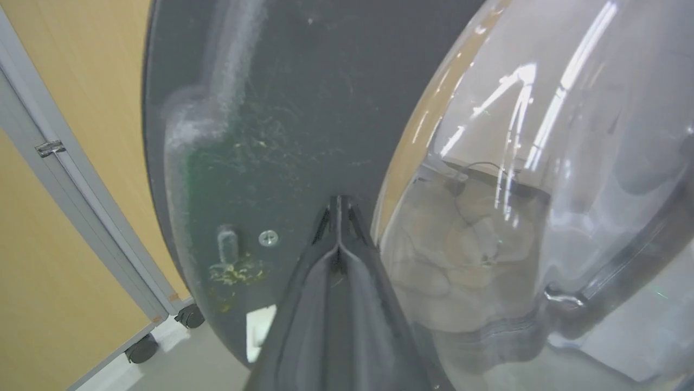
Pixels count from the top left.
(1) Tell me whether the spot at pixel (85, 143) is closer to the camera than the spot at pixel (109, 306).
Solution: yes
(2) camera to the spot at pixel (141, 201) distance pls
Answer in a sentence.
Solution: I'd say 48.8 cm.
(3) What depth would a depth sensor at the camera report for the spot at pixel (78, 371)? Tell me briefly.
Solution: Approximately 52.4 cm.
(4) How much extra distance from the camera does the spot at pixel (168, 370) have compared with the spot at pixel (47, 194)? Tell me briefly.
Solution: About 20.9 cm.
